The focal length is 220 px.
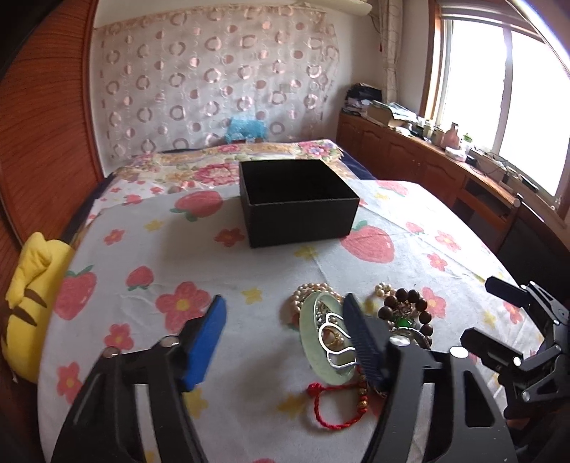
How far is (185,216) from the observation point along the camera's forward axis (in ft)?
0.943

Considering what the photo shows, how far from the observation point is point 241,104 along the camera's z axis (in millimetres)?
1734

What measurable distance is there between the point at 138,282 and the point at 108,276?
49 mm

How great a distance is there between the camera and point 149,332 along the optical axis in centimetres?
15.6

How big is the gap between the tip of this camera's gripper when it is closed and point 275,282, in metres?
0.085

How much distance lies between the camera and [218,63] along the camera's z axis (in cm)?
137.9

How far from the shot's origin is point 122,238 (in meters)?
0.243

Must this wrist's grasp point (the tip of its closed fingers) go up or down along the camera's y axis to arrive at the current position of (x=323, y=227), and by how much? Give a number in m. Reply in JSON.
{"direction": "up", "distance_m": 0.052}

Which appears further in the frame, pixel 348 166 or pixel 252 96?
pixel 252 96

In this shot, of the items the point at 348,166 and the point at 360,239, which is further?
the point at 348,166

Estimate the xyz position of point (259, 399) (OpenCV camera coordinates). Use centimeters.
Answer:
(-1.8, 11.4, 12.9)

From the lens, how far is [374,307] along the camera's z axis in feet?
0.646

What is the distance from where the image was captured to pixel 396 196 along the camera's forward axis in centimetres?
38.5

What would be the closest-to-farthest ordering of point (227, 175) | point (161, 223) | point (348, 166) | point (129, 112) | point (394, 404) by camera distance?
point (394, 404) → point (161, 223) → point (227, 175) → point (348, 166) → point (129, 112)

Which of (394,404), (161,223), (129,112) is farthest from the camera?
(129,112)

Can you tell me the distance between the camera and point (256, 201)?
1.057 ft

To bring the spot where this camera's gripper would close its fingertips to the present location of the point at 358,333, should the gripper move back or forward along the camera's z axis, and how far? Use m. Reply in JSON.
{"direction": "back", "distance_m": 0.045}

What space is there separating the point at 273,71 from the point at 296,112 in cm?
48.3

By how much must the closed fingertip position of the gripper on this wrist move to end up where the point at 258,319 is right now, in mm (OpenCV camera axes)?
(-23, 33, 51)

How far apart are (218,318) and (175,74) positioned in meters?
2.130

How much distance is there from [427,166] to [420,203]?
116.4 cm

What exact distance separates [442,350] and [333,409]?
4.90 inches

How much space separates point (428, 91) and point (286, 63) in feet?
4.344

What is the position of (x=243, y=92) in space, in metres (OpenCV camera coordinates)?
(-0.377, -1.385, 1.654)

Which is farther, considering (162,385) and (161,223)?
(161,223)

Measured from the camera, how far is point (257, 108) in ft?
5.896

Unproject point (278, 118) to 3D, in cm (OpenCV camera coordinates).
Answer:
(-5.8, -120.2, 189.7)
